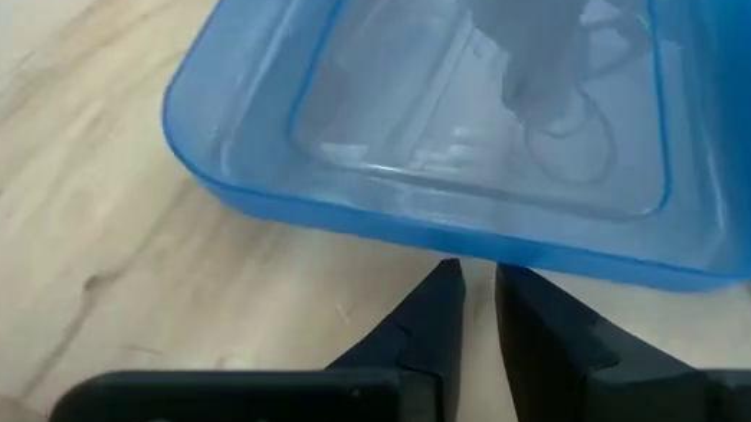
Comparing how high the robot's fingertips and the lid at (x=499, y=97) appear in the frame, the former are lower.
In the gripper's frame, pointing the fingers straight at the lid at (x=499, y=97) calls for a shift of 1 centimetre right and 4 centimetres up.
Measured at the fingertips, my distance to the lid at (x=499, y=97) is 6 centimetres.
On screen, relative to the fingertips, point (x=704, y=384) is lower.
